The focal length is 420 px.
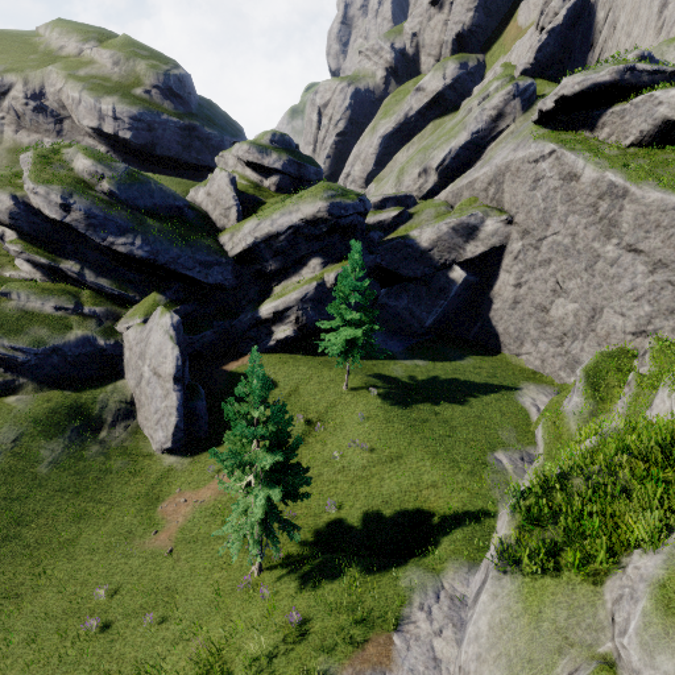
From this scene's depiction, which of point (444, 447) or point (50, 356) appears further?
point (50, 356)

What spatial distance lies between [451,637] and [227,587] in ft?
33.3

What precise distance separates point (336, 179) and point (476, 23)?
3124 cm

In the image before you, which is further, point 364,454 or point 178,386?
point 178,386

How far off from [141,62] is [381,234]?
4072 cm

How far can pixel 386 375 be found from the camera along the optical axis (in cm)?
3306

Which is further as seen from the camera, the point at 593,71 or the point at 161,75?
the point at 161,75

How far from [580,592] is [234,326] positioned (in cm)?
3123

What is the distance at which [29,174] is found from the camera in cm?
3008

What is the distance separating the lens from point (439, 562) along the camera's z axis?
58.6 feet

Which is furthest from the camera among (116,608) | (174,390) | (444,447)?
(174,390)

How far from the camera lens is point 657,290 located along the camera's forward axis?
80.9ft

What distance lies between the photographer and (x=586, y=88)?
29.6 metres

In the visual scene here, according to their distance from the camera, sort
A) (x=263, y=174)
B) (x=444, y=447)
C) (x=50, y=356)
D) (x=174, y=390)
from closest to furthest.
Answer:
(x=444, y=447) → (x=174, y=390) → (x=50, y=356) → (x=263, y=174)

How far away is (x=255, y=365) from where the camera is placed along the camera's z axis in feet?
52.4

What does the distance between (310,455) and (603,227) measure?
24703mm

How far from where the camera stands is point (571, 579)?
9641 mm

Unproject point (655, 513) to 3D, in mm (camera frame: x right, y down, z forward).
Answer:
(6845, 3755, 8776)

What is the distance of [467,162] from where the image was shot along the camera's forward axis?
4486cm

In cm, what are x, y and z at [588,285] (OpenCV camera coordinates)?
(1784, -373, 2850)

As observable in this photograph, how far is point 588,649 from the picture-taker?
866cm

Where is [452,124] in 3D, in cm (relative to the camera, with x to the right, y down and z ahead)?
(1336, -2453, 4640)

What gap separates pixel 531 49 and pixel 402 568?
55.7 metres
